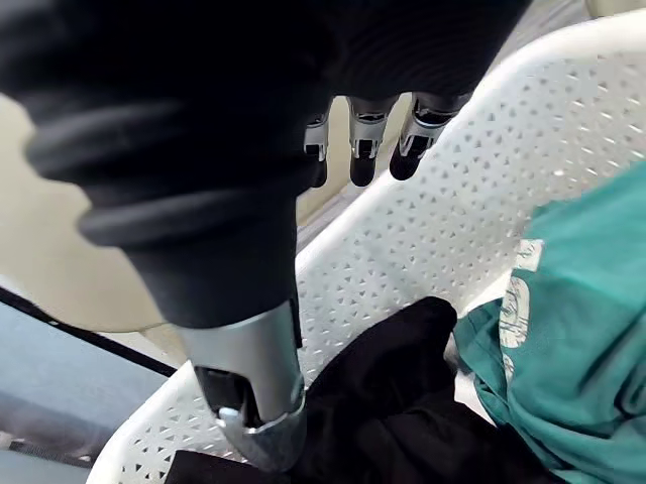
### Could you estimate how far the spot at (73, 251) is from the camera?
~0.166m

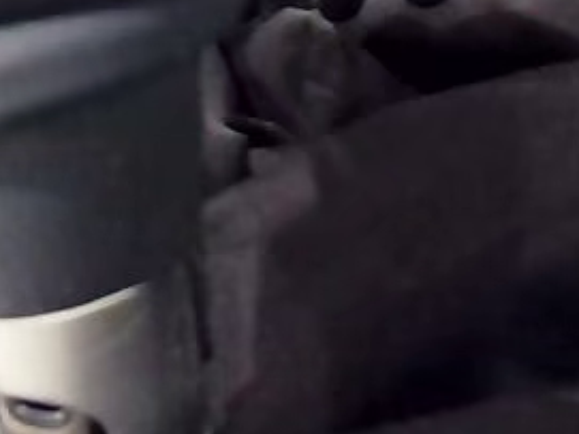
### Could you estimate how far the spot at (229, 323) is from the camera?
~0.106m

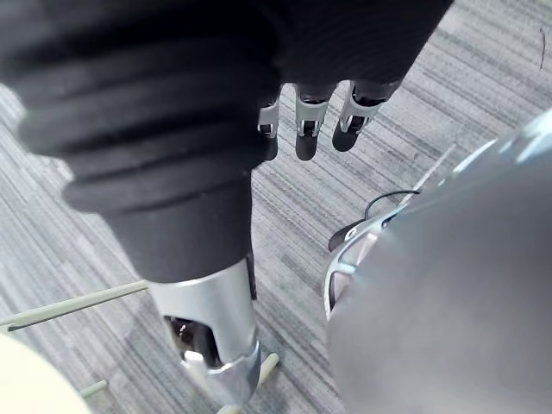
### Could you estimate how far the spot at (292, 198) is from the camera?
~0.624m

